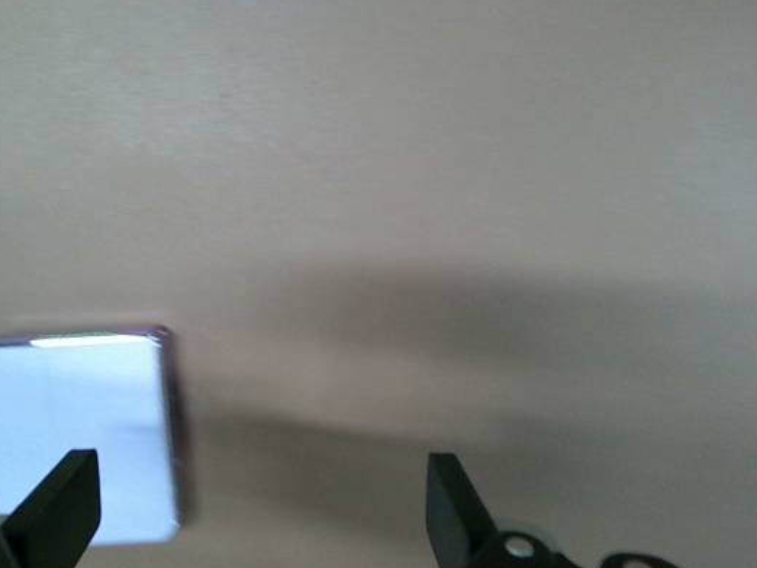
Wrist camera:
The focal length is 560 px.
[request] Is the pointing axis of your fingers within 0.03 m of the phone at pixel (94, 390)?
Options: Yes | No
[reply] No
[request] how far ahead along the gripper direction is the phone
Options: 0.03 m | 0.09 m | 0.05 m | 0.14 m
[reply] 0.05 m
